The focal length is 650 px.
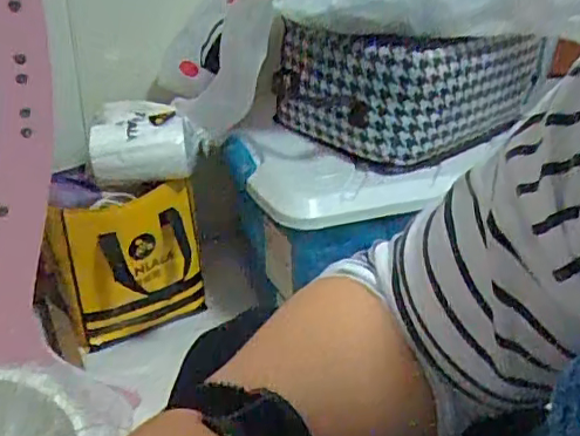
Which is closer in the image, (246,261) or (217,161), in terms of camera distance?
(217,161)

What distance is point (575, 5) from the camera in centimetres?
86.1

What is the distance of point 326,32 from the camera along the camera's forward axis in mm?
885

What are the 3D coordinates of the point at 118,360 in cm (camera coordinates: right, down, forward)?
(-28.2, 23.5, 107.1)

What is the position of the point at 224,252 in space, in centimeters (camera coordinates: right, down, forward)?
(-12.5, 6.6, 124.5)

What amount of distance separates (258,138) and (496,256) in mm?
765

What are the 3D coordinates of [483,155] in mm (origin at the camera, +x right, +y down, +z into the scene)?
(302, -98, 1026)

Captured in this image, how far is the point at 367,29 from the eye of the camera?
0.939 m

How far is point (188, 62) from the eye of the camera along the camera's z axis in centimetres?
103.7

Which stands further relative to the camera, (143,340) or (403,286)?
(143,340)

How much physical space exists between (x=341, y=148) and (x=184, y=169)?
26.2 cm

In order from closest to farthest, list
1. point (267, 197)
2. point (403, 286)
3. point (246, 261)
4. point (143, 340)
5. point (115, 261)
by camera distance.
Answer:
point (403, 286), point (267, 197), point (115, 261), point (143, 340), point (246, 261)

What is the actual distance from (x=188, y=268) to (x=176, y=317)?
98 mm

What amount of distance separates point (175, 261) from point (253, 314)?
607 mm

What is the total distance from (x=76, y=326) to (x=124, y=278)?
0.350ft

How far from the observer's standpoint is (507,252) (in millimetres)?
268

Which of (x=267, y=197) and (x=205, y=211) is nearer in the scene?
(x=267, y=197)

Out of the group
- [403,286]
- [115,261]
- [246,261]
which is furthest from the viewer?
[246,261]

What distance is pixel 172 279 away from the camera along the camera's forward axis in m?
1.037

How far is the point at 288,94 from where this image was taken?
97.3 centimetres

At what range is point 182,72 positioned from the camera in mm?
1044

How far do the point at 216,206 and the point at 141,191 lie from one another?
5.61 inches

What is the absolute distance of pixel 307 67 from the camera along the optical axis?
36.86 inches
